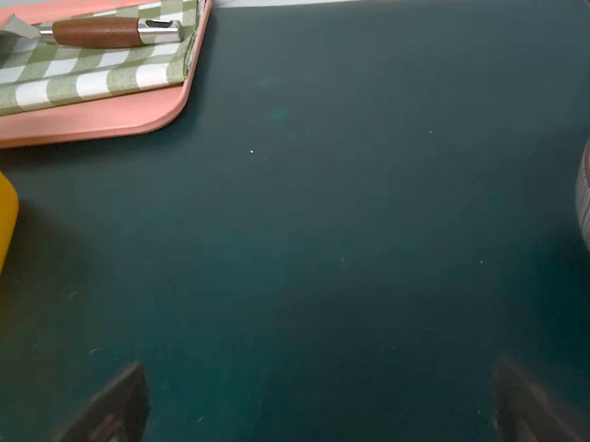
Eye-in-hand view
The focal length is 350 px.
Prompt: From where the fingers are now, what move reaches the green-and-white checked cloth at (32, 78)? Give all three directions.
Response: Relative to the jaws and in their own frame, the green-and-white checked cloth at (32, 78) is 25.8 centimetres left, 2.5 centimetres up and 26.2 centimetres forward.

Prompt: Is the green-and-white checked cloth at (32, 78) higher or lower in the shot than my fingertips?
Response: In the shot, the green-and-white checked cloth at (32, 78) appears higher than the fingertips.

